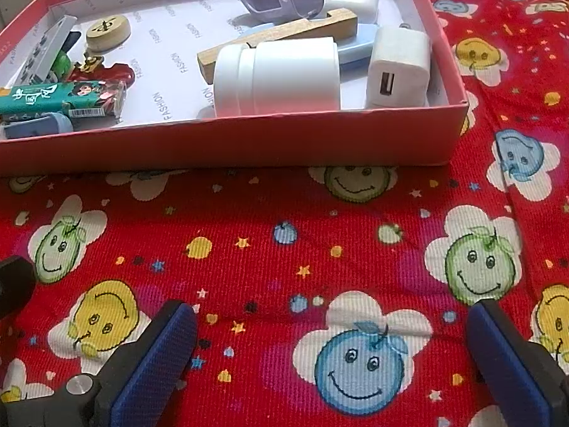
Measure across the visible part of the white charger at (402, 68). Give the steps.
True span ≈ 2.5 cm
Edge pixels: (369, 66), (430, 71)
Span in the image = √((430 − 369)² + (71 − 66)²) = 61 px
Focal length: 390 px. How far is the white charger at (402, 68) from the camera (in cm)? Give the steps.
Distance = focal length × true span ÷ span in the image = 390 × 2.5 ÷ 61 = 16.0 cm
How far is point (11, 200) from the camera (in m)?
0.138
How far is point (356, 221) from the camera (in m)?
0.135
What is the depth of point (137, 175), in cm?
14.4
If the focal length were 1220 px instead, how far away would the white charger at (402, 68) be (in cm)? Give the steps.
Distance = focal length × true span ÷ span in the image = 1220 × 2.5 ÷ 61 = 50.0 cm
